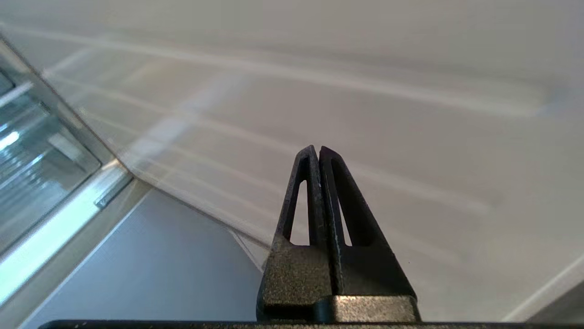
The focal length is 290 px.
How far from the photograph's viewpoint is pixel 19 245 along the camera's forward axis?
17.92 inches

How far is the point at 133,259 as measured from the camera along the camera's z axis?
21.55 inches

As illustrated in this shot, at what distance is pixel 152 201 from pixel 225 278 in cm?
36.4

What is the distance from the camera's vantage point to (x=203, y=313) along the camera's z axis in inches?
30.50

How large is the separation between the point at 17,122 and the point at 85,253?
0.728ft

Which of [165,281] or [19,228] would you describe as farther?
[165,281]

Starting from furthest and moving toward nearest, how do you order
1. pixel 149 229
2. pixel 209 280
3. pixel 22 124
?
pixel 209 280
pixel 149 229
pixel 22 124

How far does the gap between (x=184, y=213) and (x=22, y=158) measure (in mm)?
279

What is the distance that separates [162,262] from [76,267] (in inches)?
6.47

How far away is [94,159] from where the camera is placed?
1.716 feet

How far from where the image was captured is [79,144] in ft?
1.64

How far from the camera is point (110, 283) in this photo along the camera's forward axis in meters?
0.52

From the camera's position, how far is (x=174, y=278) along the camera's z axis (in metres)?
0.65

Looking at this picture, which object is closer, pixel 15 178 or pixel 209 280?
pixel 15 178

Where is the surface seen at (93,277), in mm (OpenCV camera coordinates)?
(-332, 188, 490)

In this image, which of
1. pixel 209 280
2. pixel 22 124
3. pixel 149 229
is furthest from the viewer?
pixel 209 280

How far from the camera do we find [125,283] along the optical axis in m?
0.54

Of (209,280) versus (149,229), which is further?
(209,280)

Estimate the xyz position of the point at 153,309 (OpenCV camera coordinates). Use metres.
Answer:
(-0.291, 0.304, 0.618)

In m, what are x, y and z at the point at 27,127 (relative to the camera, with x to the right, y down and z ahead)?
(-0.398, -0.056, 0.443)

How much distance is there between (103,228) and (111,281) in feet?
0.32

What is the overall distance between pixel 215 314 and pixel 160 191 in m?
0.45

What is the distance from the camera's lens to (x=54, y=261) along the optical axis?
48.0cm
